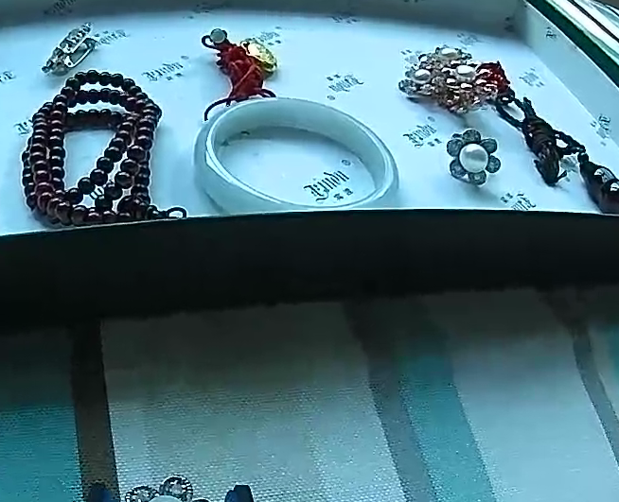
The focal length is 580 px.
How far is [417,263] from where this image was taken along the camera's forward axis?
16.7cm

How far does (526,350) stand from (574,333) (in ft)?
0.084

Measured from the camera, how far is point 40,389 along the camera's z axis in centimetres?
13.2

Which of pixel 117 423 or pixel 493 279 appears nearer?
pixel 117 423

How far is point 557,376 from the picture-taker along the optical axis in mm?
172

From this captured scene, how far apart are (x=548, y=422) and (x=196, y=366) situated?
10.5cm

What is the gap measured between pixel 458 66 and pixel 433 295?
0.127 metres

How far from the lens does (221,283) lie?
15.1 centimetres

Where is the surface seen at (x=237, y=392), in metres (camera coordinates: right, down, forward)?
(-0.018, 0.036, 0.144)

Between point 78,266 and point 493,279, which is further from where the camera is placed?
point 493,279

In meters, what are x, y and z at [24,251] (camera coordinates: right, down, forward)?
(-0.064, -0.001, 0.121)

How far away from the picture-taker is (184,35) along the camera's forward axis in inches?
10.52

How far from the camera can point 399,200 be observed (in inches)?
8.21

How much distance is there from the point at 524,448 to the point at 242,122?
0.484ft

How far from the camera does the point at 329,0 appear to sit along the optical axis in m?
0.316

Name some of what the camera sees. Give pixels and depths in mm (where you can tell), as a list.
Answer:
- white bangle (293, 198)
- black cord charm (550, 139)
- pearl ring (470, 157)
- gold brooch (445, 77): 256 mm
- green tray (266, 267): 150 mm

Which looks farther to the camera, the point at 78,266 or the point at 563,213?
the point at 563,213

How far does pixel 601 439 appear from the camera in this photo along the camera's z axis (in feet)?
0.527
